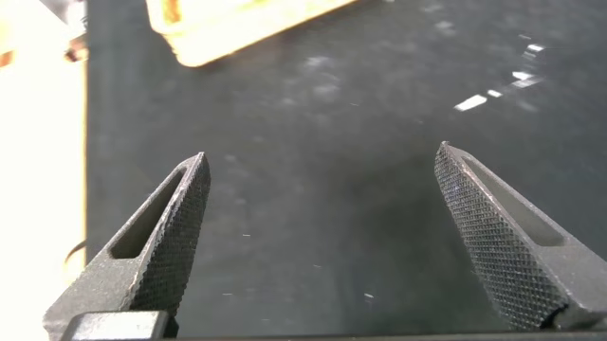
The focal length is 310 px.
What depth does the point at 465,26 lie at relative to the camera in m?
0.380

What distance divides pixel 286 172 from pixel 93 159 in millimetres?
273

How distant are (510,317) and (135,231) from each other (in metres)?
0.104

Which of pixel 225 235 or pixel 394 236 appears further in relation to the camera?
pixel 225 235

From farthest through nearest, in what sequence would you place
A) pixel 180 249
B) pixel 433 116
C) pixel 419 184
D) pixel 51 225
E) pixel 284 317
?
pixel 51 225 > pixel 433 116 > pixel 419 184 > pixel 284 317 > pixel 180 249

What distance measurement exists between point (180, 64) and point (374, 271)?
0.393 m

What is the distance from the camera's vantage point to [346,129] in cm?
35.6

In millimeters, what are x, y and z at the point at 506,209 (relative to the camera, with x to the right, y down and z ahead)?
(60, 12, 87)

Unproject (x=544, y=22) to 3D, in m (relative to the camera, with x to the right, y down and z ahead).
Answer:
(0.293, -0.175, 0.360)

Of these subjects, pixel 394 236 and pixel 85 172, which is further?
pixel 85 172

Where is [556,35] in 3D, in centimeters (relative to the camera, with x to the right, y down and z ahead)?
(29.8, -15.5, 35.0)

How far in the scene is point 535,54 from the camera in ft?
1.134

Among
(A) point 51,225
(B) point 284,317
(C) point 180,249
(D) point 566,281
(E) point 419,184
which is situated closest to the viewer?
(D) point 566,281

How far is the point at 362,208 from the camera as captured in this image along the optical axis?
1.030 feet

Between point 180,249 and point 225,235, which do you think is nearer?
point 180,249

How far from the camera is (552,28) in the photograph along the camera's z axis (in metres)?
0.354

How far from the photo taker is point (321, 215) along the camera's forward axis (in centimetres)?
32.0

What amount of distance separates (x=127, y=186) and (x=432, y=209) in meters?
0.356

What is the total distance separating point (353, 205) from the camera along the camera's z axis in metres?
0.317

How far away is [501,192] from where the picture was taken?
3.57 inches

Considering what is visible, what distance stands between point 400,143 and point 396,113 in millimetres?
40

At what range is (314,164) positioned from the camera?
13.56 inches

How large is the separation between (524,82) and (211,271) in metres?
0.395
